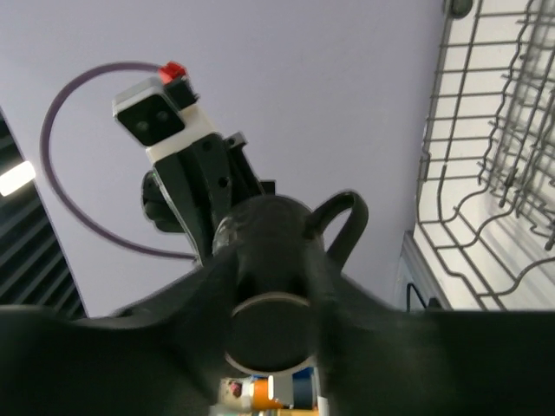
Need the farther of point (424,43) and point (205,135) from the camera.
Point (424,43) is the more distant one.
At what distance from the camera does point (336,262) appear? Use cm.
Roughly 16 cm from the viewpoint.
Identify the one closer to the camera: point (506,241) or point (414,240).
Point (506,241) is the nearer one.
Please identify which of point (515,62) and point (226,133) is nearest the camera.
Point (515,62) is nearer.
